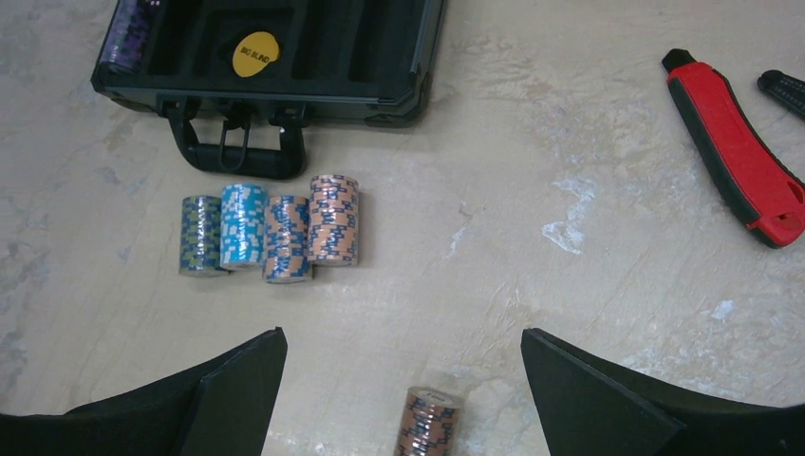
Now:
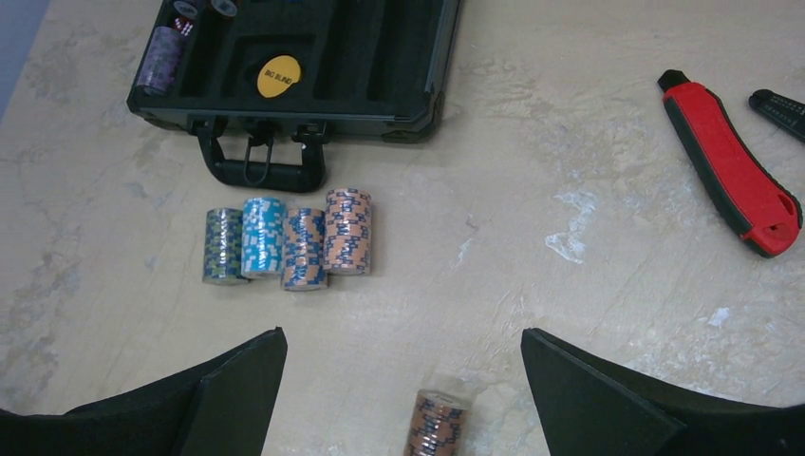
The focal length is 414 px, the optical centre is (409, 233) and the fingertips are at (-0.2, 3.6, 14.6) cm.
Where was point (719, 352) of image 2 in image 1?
[721, 347]
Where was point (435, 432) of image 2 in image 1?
[426, 433]
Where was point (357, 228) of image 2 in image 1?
[343, 217]
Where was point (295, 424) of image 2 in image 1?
[280, 422]
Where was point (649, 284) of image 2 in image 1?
[651, 276]
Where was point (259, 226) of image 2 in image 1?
[239, 215]
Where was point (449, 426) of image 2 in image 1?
[440, 426]
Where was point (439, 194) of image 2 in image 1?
[430, 180]
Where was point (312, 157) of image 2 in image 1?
[291, 141]
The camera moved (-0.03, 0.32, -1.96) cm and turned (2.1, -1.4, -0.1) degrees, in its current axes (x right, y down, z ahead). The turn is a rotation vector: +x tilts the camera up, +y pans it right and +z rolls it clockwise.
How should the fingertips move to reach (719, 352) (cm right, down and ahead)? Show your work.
Match in image 1: (721, 347)
Lens distortion: small
Corrected for the turn = (721, 347) rotated by (-2.1, 1.4, 0.1) degrees = (741, 366)
Disparity in x = 741 - 719 = 22 px
Pixels from centre = 741 - 409 = 332 px
Depth = (focal length × move right - pixels from centre × move ahead) / disparity = (414 × (-0.03) - 332 × (-1.96)) / 22 = (-12.42 - (-650.72)) / 22 = 638.3 / 22 = 29.0 cm
Right of the camera ≈ 22.0 cm
Down from the camera ≈ 8.5 cm
Offset = (right, down, depth) - fingertips = (22.0, 8.5, 29.0) - (-0.2, 3.6, 14.6) = (22.2, 4.9, 14.4) cm
Would closing now pinch that exact spot? no
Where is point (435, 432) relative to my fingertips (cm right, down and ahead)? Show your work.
Match in image 1: (426, 433)
Lens distortion: small
Corrected for the turn = (426, 433) rotated by (-2.1, 1.4, 0.1) degrees = (436, 452)
Disparity in y = 452 - 432 = 20 px
Pixels from centre = 452 - 233 = 219 px
Depth = (focal length × move down - pixels from centre × move ahead) / disparity = (414 × 0.32 - 219 × (-1.96)) / 20 = (132.48 - (-429.24)) / 20 = 561.72 / 20 = 28.1 cm
Right of the camera ≈ 1.7 cm
Down from the camera ≈ 13.7 cm
Offset = (right, down, depth) - fingertips = (1.7, 13.7, 28.1) - (-0.2, 3.6, 14.6) = (1.9, 10.1, 13.5) cm
Would closing now pinch that exact spot? no
